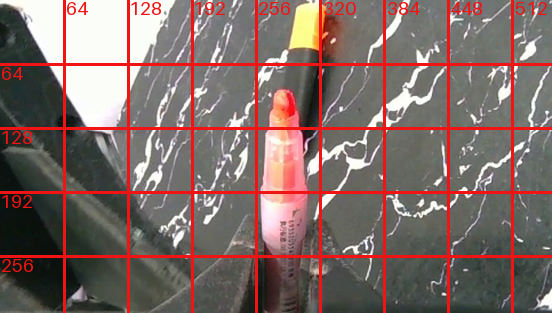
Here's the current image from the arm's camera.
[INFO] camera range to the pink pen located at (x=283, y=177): 0.110 metres
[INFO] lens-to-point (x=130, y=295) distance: 0.160 metres
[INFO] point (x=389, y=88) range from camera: 0.293 metres
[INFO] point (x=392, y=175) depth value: 0.276 metres
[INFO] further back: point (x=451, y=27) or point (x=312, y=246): point (x=451, y=27)
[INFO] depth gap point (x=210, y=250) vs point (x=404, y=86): 0.123 metres
